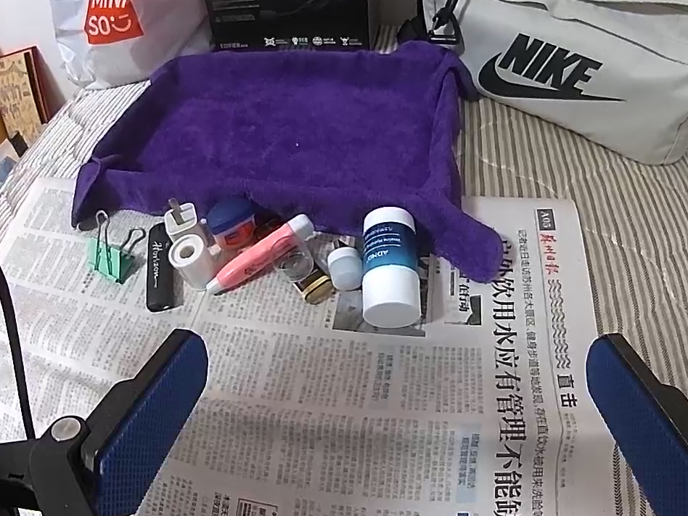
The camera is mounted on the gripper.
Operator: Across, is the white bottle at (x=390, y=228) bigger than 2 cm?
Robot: yes
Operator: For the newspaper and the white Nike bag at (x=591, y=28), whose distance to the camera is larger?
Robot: the white Nike bag
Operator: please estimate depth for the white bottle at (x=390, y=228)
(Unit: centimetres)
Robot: 29.3 cm
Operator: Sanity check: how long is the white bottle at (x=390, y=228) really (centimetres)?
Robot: 8.1 cm
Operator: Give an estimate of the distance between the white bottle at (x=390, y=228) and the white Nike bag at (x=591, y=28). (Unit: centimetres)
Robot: 25.1 cm
